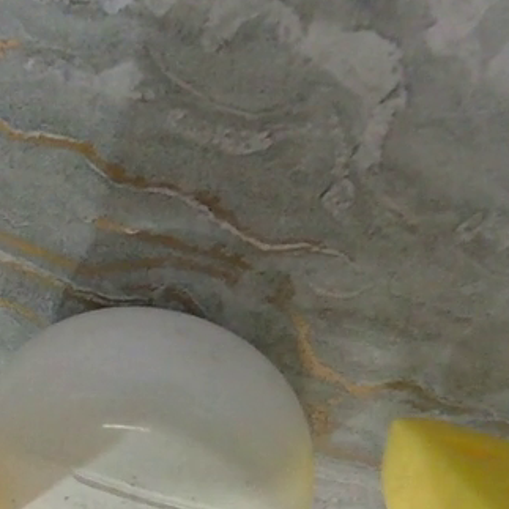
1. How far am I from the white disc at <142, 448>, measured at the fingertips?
about 1.8 centimetres
